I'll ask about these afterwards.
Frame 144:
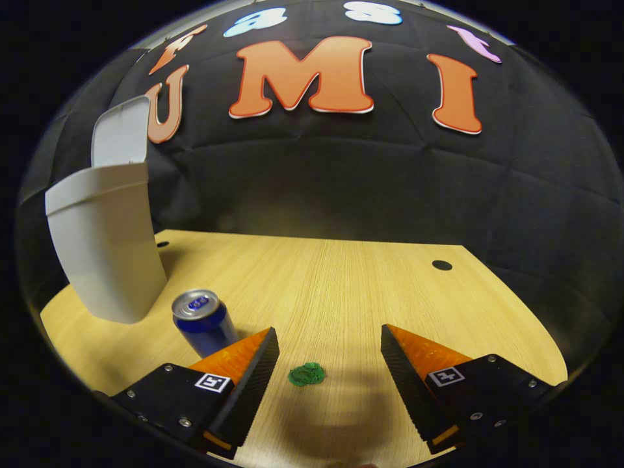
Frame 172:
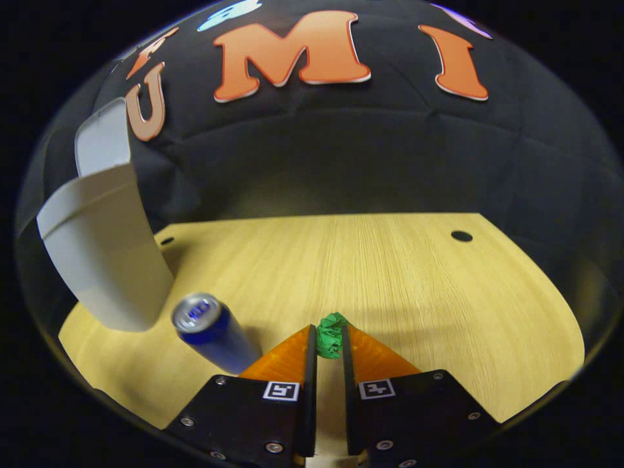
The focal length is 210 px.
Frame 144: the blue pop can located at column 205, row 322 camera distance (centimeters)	15
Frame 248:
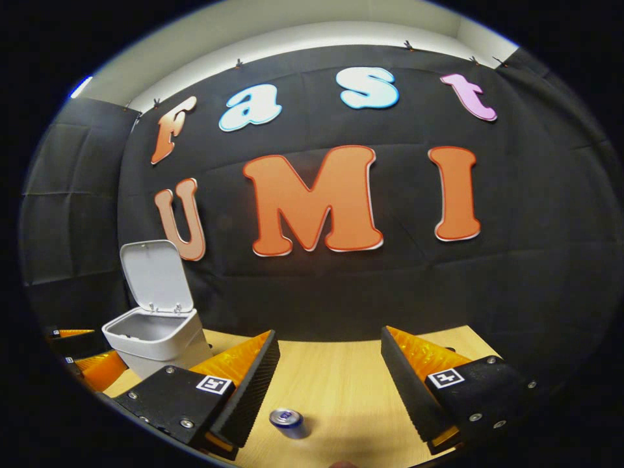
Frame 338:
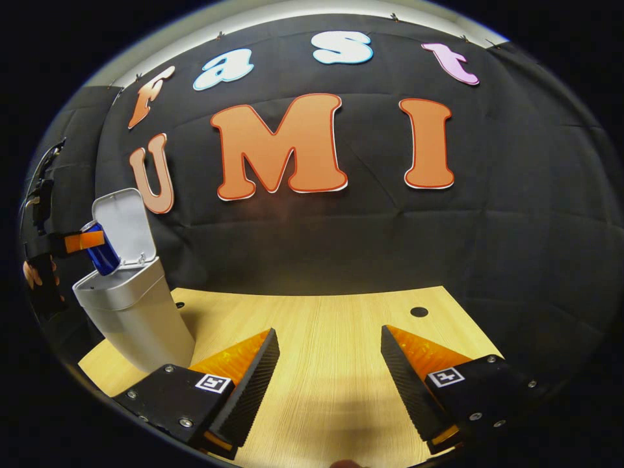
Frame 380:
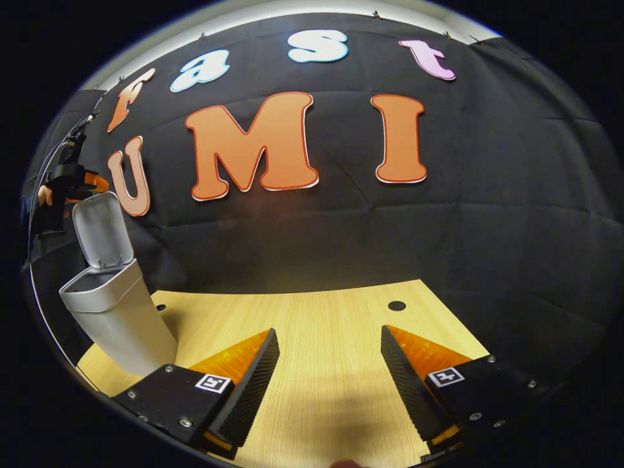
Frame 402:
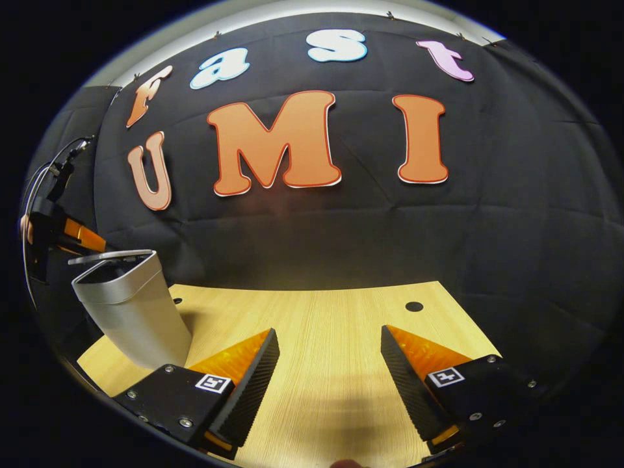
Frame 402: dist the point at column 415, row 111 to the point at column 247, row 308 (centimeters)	83
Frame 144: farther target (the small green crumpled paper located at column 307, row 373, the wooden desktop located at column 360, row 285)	wooden desktop
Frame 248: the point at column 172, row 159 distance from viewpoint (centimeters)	63
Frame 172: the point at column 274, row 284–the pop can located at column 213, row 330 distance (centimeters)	18
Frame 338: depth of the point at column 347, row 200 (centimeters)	53
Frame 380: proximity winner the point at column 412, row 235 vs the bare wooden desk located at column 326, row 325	bare wooden desk located at column 326, row 325
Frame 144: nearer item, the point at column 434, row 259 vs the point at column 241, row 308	point at column 241, row 308
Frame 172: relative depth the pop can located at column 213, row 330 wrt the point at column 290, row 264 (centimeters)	-23
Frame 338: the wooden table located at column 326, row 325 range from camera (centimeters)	50
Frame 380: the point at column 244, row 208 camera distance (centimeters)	54
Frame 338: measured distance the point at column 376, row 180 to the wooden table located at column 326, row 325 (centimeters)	45
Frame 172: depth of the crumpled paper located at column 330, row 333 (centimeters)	13
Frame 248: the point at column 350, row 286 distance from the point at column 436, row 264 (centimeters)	26
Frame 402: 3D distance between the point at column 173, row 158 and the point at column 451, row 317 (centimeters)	99
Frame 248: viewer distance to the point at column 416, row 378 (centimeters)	7
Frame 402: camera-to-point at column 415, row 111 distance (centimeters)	44
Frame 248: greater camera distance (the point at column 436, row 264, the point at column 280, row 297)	point at column 280, row 297
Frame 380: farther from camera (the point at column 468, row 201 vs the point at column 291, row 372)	point at column 468, row 201
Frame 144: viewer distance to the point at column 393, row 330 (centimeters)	12
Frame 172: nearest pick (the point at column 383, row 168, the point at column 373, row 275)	point at column 373, row 275
